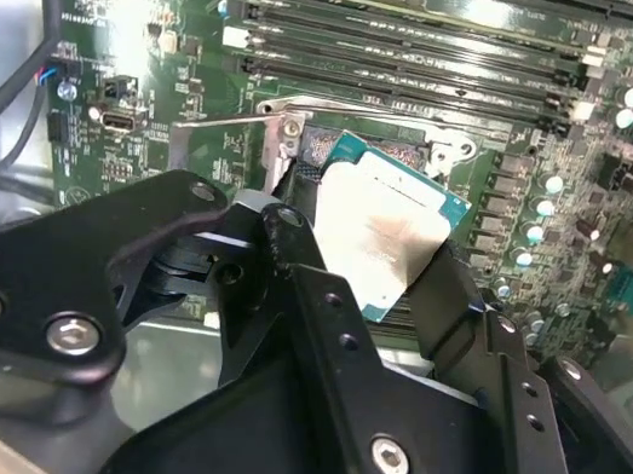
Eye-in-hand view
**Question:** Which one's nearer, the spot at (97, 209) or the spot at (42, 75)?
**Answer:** The spot at (97, 209) sits closer.

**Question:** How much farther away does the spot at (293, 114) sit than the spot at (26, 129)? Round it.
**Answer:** About 0.03 m further away.

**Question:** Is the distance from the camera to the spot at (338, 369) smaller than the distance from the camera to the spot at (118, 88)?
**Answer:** Yes.

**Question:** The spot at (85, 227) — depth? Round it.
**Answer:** It's about 0.08 m away.

